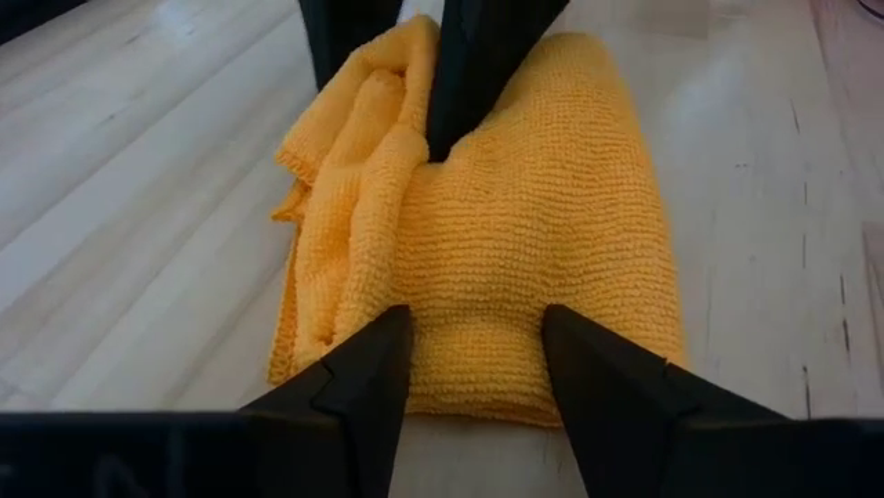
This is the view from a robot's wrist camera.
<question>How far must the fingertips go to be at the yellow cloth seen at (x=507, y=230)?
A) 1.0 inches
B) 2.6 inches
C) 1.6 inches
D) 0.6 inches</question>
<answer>A</answer>
